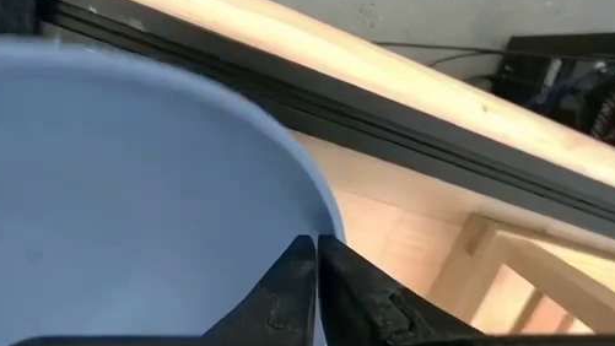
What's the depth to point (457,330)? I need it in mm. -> It's 61 mm away.
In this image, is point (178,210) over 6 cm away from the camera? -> Yes
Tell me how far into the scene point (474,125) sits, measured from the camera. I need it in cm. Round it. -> Somewhere near 15 cm.
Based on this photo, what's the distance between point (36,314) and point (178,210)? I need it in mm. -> roughly 65 mm
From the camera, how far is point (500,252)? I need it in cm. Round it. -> About 17 cm from the camera.
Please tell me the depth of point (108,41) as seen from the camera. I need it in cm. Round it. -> Somewhere near 11 cm.
